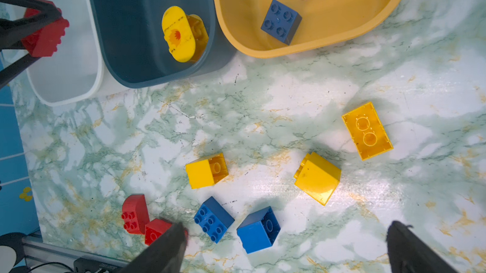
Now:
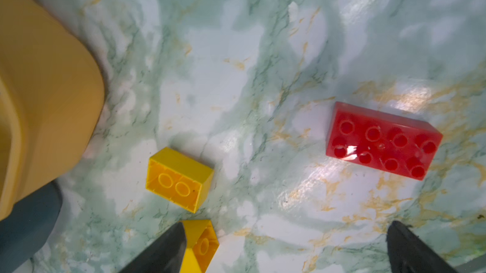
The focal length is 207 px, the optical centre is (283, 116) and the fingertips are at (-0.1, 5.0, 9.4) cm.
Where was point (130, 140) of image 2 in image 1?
[339, 73]
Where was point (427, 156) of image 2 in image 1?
out of view
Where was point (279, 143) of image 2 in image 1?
[456, 165]
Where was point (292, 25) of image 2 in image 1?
out of view
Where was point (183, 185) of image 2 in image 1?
[373, 137]
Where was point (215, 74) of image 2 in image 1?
[458, 88]
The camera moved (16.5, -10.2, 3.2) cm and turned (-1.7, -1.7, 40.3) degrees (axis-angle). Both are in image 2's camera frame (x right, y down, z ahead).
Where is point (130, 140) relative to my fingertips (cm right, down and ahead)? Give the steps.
In image 1: (339, 73)
Lens distortion: small
With the camera's turn undone = (339, 73) rotated by (1.7, 1.7, -40.3) degrees = (302, 38)
Disparity in x = 302 - 130 = 172 px
Pixels from centre = 302 - 283 = 19 px
Depth = (focal length · move right - pixels from centre · move ahead) / disparity = (207 · 16.5 - 19 · 3.2) / 172 = (3415.5 - 60.8) / 172 = 3354.7 / 172 = 19.5 cm
Right of the camera ≈ -14.6 cm
Down from the camera ≈ 2.1 cm
From the fingertips = (right, down, depth) - fingertips = (-14.6, 2.1, 19.5) - (-0.1, 5.0, 9.4) = (-14.5, -2.9, 10.1) cm
Between the fingers? no
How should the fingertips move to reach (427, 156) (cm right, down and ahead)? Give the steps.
In image 1: out of view, so can't triangulate
Depth by eye ≈ 12.6 cm
Right of the camera ≈ 8.7 cm
Down from the camera ≈ 2.2 cm
From the fingertips = (right, down, depth) - fingertips = (8.7, 2.2, 12.6) - (-0.1, 5.0, 9.4) = (8.8, -2.8, 3.2) cm
Between the fingers? no
